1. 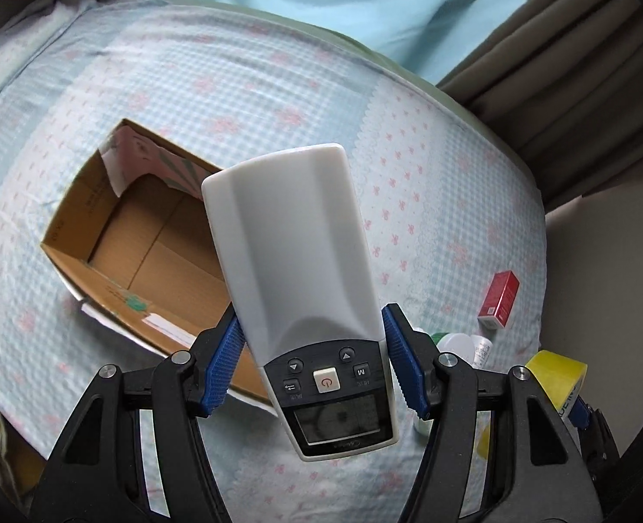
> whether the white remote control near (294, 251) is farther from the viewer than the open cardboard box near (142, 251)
No.
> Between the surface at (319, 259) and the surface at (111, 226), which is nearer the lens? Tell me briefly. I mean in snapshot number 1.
Should be the surface at (319, 259).
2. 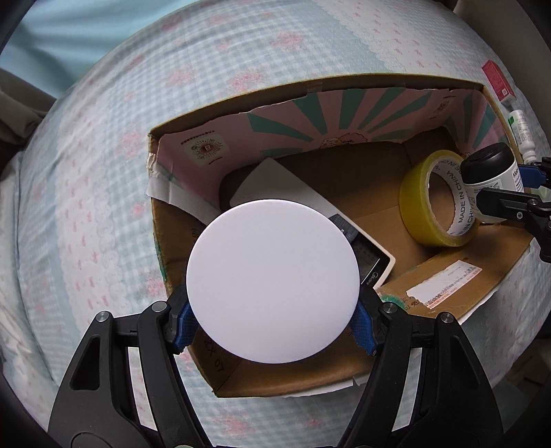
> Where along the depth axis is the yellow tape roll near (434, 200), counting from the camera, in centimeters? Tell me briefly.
The camera is 19 cm from the yellow tape roll near (434, 200).
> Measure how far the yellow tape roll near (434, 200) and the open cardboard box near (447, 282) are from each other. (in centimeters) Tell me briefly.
About 11 cm, straight-line.
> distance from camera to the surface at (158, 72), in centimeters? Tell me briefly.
Looks like 25 cm.
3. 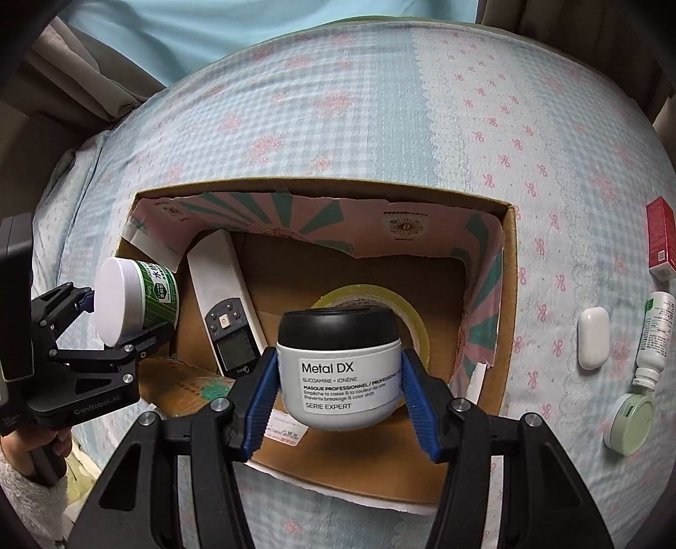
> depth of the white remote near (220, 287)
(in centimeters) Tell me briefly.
The white remote near (220, 287) sits about 24 cm away.
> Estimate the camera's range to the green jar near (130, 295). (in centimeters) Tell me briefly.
Roughly 14 cm from the viewpoint.
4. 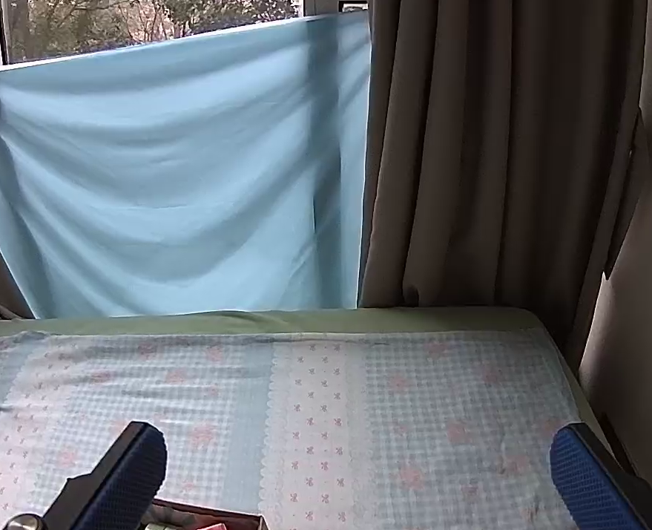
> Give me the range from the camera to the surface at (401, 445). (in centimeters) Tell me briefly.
The depth is 70 cm.
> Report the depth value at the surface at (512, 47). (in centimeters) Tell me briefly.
The surface at (512, 47) sits about 76 cm away.
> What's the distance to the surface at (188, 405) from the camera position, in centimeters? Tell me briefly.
Somewhere near 80 cm.
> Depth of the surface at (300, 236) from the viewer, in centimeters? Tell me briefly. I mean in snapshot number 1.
Roughly 10 cm from the viewpoint.
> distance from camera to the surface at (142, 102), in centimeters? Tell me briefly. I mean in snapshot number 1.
31 cm from the camera.
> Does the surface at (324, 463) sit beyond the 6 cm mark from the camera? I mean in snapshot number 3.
Yes.
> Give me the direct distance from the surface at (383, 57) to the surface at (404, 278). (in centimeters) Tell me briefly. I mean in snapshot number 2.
My estimate is 30 cm.
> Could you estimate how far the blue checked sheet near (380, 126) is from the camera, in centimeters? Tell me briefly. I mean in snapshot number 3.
About 25 cm.
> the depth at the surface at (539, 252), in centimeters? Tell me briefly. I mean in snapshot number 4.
Roughly 98 cm.
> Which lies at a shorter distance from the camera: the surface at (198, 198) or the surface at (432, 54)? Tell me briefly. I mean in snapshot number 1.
The surface at (198, 198) is nearer.
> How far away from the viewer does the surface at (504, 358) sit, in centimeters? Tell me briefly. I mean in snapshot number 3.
Somewhere near 10 cm.
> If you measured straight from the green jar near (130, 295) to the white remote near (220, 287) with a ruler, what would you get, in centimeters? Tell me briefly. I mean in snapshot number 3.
10 cm or so.
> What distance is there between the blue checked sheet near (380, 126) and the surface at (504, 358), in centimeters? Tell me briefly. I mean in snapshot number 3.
About 26 cm, straight-line.
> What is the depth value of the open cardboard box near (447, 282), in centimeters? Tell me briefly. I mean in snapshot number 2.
Its depth is about 12 cm.
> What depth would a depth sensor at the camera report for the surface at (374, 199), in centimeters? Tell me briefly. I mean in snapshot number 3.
It's roughly 14 cm from the lens.
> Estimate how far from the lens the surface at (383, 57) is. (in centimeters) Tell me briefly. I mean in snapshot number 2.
The surface at (383, 57) sits about 23 cm away.
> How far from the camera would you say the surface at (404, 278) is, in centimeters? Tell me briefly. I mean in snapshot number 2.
Somewhere near 16 cm.
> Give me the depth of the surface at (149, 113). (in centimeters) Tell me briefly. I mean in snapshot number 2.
Around 24 cm.
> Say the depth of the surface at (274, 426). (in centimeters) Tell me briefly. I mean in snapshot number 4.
It's 76 cm away.
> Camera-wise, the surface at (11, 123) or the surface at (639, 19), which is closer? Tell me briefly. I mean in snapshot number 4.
The nearer one is the surface at (639, 19).
